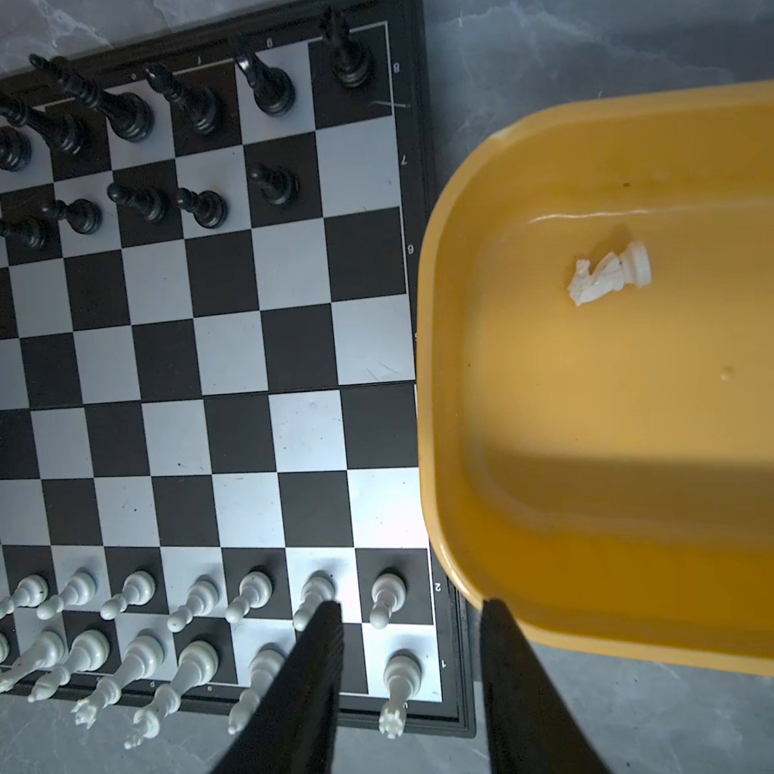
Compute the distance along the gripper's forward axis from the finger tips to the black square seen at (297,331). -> 13 cm
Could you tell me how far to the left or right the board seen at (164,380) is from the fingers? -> 12 cm to the left
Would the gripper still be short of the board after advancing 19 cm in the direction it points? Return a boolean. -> false
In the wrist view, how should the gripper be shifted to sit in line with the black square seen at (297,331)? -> 5 cm to the left / 1 cm up
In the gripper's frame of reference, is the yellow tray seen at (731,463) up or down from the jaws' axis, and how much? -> 3 cm down
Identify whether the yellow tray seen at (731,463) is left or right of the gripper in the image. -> right
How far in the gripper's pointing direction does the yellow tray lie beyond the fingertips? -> 9 cm
